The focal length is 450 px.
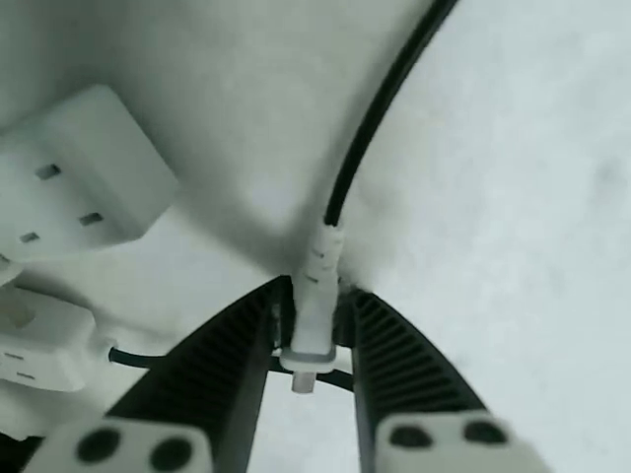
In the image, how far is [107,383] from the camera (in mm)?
189

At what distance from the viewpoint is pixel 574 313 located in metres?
0.116

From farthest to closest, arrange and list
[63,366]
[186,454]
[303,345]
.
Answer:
[63,366] > [303,345] > [186,454]

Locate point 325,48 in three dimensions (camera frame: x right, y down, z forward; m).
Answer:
(0.003, -0.035, 0.086)

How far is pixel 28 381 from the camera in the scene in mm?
160

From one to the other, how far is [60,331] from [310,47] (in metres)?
0.124

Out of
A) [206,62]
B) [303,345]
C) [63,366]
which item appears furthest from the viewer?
[63,366]

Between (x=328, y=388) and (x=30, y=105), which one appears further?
(x=328, y=388)

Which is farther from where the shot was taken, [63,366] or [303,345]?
[63,366]

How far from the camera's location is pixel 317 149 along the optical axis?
10.0 centimetres

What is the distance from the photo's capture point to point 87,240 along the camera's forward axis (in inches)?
4.04

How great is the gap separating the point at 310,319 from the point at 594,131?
0.252 ft

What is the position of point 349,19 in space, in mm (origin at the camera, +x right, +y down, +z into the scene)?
(7, -39, 82)

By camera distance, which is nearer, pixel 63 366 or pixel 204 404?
pixel 204 404

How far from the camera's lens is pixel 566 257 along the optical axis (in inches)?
4.16

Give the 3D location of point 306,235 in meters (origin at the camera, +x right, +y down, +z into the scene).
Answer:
(-0.001, 0.001, 0.116)

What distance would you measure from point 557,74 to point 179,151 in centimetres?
8.1

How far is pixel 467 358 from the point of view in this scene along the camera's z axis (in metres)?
0.134

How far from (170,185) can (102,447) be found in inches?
2.30

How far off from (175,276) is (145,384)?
0.158 ft

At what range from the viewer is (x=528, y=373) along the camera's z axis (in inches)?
5.28

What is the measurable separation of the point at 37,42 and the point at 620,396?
179mm

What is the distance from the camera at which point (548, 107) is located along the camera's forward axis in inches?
3.36
